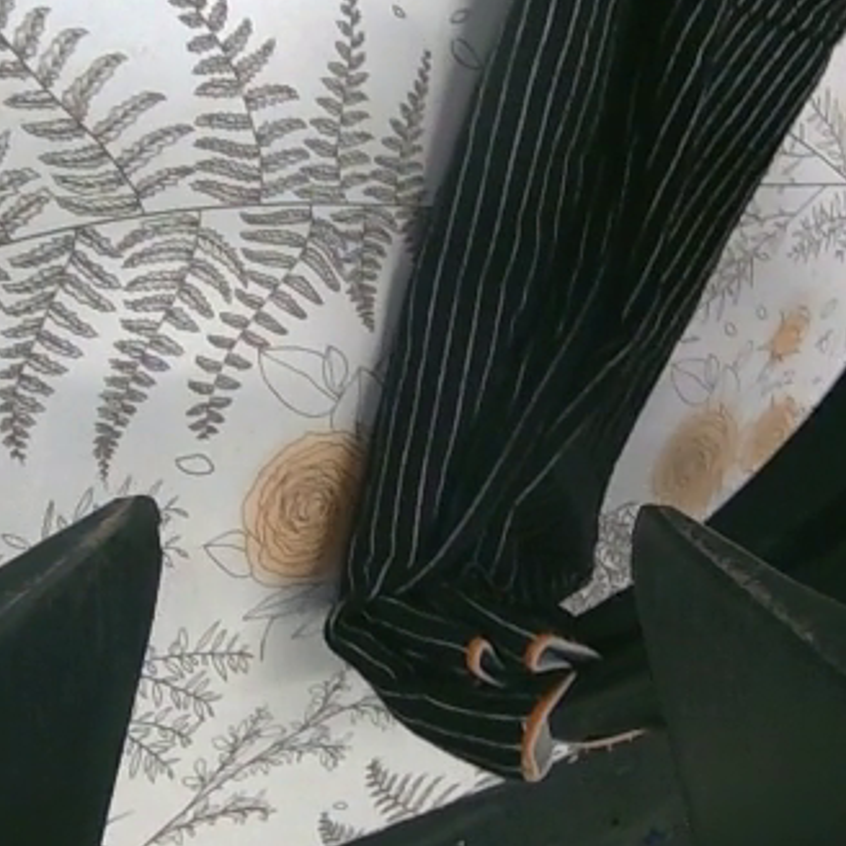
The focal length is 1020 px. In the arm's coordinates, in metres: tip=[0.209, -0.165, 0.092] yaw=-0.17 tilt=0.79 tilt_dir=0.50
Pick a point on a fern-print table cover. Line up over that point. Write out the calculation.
Fern-print table cover: pixel (29, 96)
Spot straight below the gripper: (166, 369)
Error right in the picture ≈ -0.021 m
Error up in the picture ≈ 0.055 m
Picture right, in the arm's axes = (cos(yaw), sin(yaw)) = (cos(-0.17), sin(-0.17)) = (0.986, -0.169)
Picture up, in the arm's axes = (-sin(yaw), cos(yaw)) = (0.169, 0.986)
Move = error right × picture right + error up × picture up = -0.021 × (0.986, -0.169) + 0.055 × (0.169, 0.986) = (-0.011, 0.058) m
Target = tip + move = (0.209, -0.165) + (-0.011, 0.058) = (0.198, -0.107) m
Distance to move = √((-0.011)² + 0.058²) = 0.059 m
Lined up already (within 0.02 m)? 0.059 ≥ 0.02, so no
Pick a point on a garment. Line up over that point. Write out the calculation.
Garment: pixel (677, 19)
Spot straight below the gripper: (166, 369)
Error right in the picture ≈ 0.114 m
Error up in the picture ≈ 0.064 m
Picture right, in the arm's axes = (cos(yaw), sin(yaw)) = (cos(-0.17), sin(-0.17)) = (0.986, -0.169)
Picture up, in the arm's axes = (-sin(yaw), cos(yaw)) = (0.169, 0.986)
Move = error right × picture right + error up × picture up = 0.114 × (0.986, -0.169) + 0.064 × (0.169, 0.986) = (0.123, 0.044) m
Target = tip + move = (0.209, -0.165) + (0.123, 0.044) = (0.332, -0.121) m
Distance to move = √(0.123² + 0.044²) = 0.131 m
Lined up already (within 0.02 m)? 0.131 ≥ 0.02, so no
